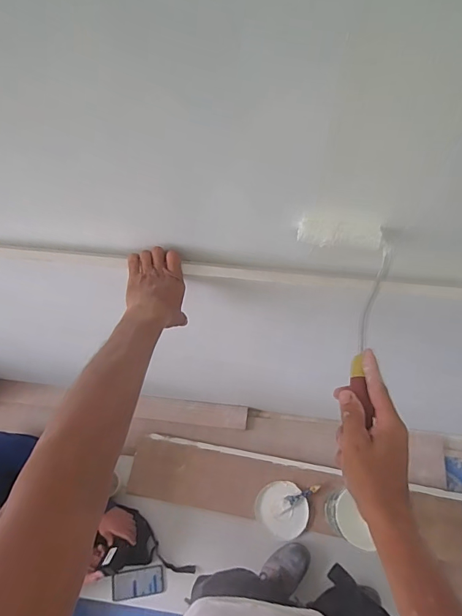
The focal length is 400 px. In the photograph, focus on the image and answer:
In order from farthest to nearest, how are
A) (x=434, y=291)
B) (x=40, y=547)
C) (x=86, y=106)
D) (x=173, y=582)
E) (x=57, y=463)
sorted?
(x=434, y=291), (x=173, y=582), (x=86, y=106), (x=57, y=463), (x=40, y=547)

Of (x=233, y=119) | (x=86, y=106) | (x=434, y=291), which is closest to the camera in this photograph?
(x=86, y=106)

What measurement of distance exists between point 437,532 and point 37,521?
1.29 m

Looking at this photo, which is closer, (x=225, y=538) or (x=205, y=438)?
(x=225, y=538)

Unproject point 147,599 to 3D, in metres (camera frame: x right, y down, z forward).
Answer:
(-0.251, 0.876, 1.200)

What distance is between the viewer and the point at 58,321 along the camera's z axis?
1690 millimetres

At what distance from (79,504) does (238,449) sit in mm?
1183

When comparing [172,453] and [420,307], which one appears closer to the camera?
[172,453]

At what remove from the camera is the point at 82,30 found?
0.50 meters

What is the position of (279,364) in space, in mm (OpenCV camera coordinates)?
(138, 159, 1133)

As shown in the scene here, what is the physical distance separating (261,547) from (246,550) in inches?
1.84

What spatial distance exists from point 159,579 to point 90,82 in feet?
4.34

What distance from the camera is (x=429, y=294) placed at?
4.831 feet

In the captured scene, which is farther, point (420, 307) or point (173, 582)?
point (420, 307)

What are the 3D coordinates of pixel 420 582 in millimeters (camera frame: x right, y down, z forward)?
(154, 222, 324)

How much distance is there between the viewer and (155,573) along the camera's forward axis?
1.22m

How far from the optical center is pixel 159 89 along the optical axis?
588 millimetres

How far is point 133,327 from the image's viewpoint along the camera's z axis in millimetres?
462

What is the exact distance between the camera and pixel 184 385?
1.16m

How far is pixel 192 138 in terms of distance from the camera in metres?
0.65

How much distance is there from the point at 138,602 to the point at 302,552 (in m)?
0.51

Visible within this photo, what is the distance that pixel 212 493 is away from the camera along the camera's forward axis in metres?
1.31

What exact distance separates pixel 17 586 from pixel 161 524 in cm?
116.5
